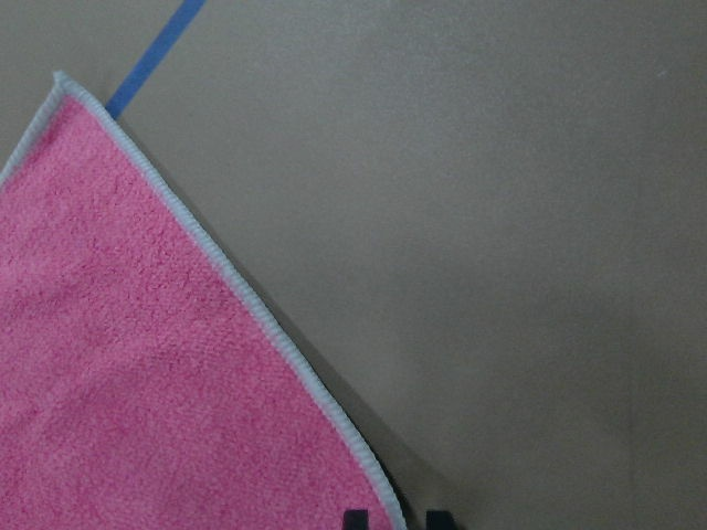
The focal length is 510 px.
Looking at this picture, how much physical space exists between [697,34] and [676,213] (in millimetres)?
54

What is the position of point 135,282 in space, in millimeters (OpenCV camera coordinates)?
(-90, 8, 210)

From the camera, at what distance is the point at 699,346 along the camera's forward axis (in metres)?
0.141

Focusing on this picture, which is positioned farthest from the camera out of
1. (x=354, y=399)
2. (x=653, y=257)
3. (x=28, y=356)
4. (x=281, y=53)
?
(x=28, y=356)

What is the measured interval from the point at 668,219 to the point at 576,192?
0.086 ft

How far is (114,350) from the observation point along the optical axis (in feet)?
0.686

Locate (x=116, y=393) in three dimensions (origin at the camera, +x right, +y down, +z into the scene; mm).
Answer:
(-96, 53, 206)

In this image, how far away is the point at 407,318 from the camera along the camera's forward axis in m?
0.172

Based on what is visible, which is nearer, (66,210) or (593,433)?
(593,433)

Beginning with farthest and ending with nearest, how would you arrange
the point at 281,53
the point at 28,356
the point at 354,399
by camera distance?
1. the point at 28,356
2. the point at 281,53
3. the point at 354,399

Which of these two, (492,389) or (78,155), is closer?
(492,389)

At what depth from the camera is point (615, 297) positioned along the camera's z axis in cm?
15.0

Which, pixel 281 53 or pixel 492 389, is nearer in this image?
pixel 492 389

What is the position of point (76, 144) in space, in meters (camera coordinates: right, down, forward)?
(-0.126, -0.054, 0.232)

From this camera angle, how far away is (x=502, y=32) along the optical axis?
0.170 metres

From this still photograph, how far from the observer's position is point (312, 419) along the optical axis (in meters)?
0.176

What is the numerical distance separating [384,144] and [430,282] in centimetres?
5.2

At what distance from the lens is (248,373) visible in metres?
0.187

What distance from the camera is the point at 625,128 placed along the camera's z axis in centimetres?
15.3

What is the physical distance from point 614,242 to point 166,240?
0.164 meters

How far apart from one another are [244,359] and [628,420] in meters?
0.126

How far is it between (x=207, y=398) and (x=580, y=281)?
0.137 m

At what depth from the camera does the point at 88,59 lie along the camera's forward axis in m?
0.239
